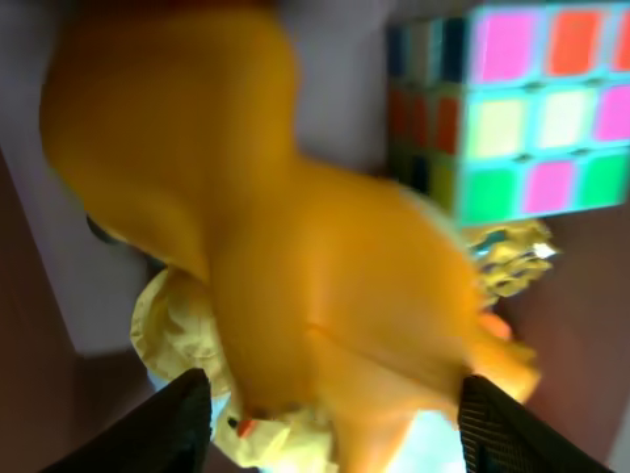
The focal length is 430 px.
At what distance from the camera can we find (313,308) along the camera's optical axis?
89 millimetres

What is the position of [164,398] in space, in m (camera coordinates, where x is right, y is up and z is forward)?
(-0.027, -0.029, 0.078)

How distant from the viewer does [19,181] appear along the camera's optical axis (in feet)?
0.465

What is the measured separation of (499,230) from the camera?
0.448 feet

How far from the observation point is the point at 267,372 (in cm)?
8.6

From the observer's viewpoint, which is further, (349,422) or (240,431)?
(240,431)

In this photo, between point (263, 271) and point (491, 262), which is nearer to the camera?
point (263, 271)

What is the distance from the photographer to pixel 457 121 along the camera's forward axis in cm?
10.6

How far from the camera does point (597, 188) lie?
120 mm

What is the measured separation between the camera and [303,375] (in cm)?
8.7

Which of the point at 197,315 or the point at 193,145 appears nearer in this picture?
the point at 193,145

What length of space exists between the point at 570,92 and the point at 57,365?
0.185 meters

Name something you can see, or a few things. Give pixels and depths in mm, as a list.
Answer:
- cube (546,105): 105 mm
- blurred orange toy (310,263): 89 mm

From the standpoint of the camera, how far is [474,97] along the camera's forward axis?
102 mm

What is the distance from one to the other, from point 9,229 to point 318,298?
0.107 m

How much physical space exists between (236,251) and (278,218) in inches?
0.43

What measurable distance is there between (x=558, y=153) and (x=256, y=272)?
87 mm

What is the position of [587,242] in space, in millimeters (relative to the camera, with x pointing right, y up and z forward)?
(94, -2, 142)
